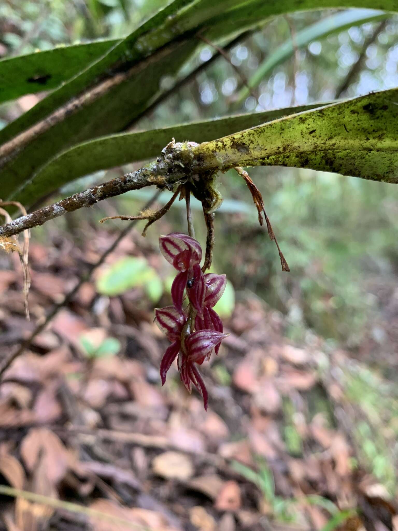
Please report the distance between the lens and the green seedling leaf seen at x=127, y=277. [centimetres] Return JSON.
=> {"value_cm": 43.2}
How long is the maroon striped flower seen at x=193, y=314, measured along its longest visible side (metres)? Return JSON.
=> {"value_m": 0.056}
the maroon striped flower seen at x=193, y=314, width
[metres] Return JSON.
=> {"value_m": 0.019}
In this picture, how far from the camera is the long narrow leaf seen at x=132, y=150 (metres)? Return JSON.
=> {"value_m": 0.162}
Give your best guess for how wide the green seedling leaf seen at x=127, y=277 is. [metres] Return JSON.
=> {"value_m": 0.031}
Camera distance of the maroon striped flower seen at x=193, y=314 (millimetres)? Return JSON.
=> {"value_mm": 146}
